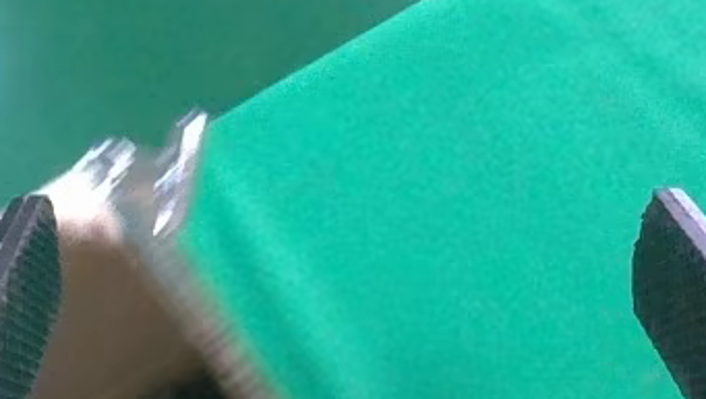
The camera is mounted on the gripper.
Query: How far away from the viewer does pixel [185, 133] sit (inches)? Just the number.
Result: 20.4
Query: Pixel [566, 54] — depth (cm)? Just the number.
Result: 54.0
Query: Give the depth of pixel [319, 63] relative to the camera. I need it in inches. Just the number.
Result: 21.2
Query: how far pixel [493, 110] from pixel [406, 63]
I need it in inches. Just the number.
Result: 2.3
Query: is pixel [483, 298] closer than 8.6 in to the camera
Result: No
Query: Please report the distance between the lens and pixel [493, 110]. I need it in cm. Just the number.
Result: 52.7
